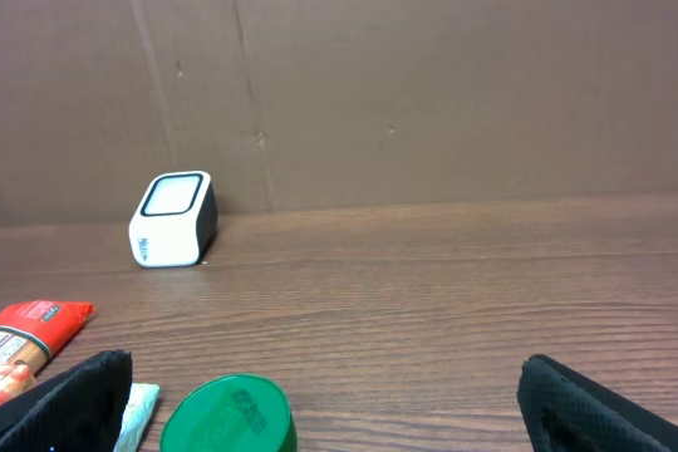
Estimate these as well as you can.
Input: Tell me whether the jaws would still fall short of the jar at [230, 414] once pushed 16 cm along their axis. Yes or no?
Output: No
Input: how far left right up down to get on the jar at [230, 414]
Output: 5.0 cm left and 10.5 cm down
